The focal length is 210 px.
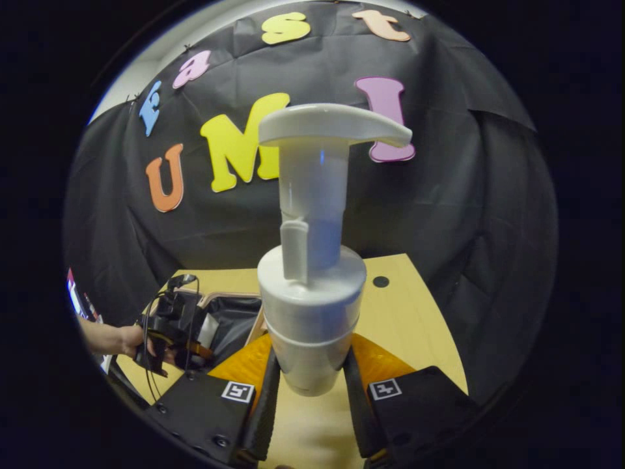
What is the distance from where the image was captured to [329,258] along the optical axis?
7.8 centimetres

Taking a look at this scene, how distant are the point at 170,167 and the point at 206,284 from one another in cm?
61.7

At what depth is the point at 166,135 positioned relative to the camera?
639 millimetres

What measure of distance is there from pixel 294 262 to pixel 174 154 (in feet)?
3.091

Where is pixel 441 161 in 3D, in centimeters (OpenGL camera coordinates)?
(46.1, 29.7, -58.4)

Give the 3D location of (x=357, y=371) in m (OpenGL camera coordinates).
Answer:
(0.025, -0.086, -0.088)

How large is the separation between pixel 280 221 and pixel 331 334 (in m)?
0.682

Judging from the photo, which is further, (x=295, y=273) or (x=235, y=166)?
(x=235, y=166)

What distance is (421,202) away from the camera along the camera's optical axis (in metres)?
0.664

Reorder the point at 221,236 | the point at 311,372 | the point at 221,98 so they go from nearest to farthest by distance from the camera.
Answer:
1. the point at 311,372
2. the point at 221,98
3. the point at 221,236

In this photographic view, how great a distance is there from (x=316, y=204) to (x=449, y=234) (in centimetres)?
86.0

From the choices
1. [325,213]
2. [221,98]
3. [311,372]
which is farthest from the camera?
[221,98]

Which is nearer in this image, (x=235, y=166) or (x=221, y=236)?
(x=235, y=166)

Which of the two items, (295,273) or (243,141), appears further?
(243,141)

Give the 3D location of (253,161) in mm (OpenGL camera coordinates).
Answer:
(-203, 286, -650)

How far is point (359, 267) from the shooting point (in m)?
0.085

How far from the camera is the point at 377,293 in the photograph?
604 millimetres

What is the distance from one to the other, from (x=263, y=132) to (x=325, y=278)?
6.6 cm

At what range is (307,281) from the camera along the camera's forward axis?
76mm

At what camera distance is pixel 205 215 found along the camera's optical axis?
2.564 feet

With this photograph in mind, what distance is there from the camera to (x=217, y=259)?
88.6 cm

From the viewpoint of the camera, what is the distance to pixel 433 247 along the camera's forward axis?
0.748 m

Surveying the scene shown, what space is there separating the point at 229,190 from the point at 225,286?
0.433m
